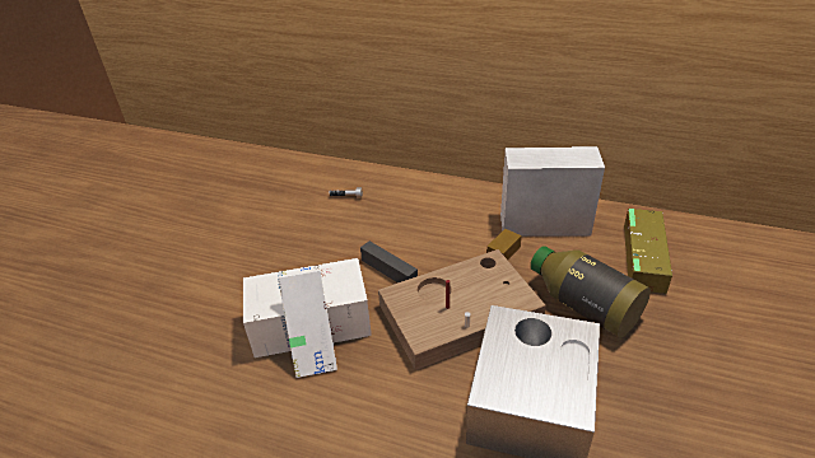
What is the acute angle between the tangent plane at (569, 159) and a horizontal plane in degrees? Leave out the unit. 0
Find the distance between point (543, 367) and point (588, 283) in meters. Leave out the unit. 0.12
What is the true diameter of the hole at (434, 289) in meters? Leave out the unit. 0.04
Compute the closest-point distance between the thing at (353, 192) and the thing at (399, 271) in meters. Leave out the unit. 0.11
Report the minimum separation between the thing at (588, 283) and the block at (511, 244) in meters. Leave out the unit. 0.04
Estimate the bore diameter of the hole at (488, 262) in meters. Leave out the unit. 0.02
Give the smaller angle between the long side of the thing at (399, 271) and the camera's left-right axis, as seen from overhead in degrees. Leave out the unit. 42
